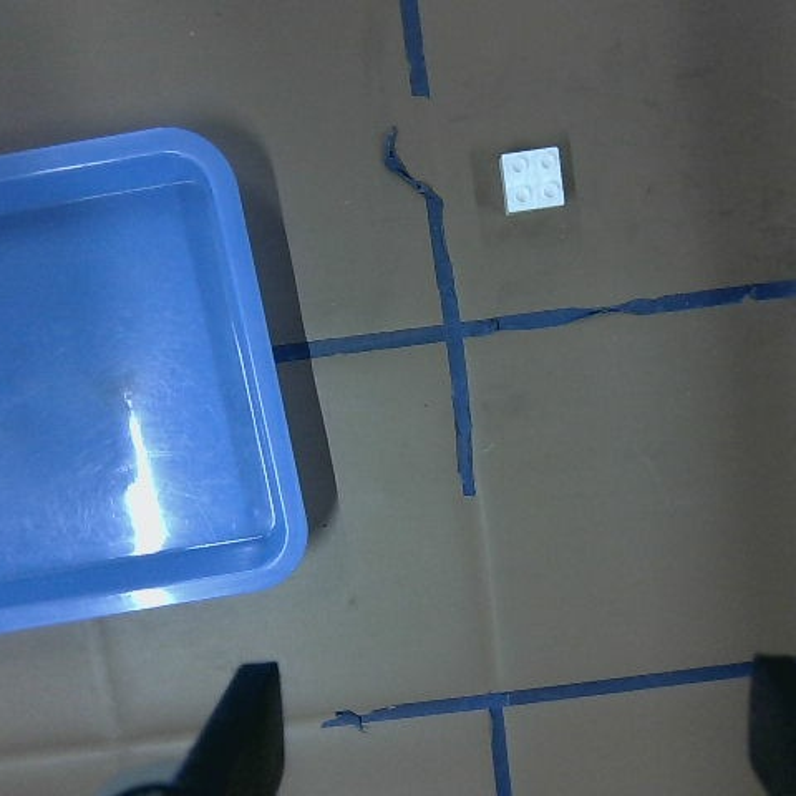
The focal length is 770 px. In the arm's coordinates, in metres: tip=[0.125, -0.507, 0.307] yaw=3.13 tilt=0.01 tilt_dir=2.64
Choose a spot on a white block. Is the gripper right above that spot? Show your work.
White block: pixel (529, 173)
Where the gripper would land: (471, 443)
Error right in the image ≈ 0.033 m
Error up in the image ≈ 0.156 m
Image right, in the arm's axes = (cos(yaw), sin(yaw)) = (cos(3.13), sin(3.13)) = (-1.000, 0.012)
Image up, in the arm's axes = (-sin(yaw), cos(yaw)) = (-0.012, -1.000)
Move = error right × image right + error up × image up = 0.033 × (-1.000, 0.012) + 0.156 × (-0.012, -1.000) = (-0.035, -0.156) m
Target = tip + move = (0.125, -0.507) + (-0.035, -0.156) = (0.090, -0.663) m
Length of the move = √((-0.035)² + (-0.156)²) = 0.160 m
Lined up (within 0.02 m)? 0.160 ≥ 0.02, so no
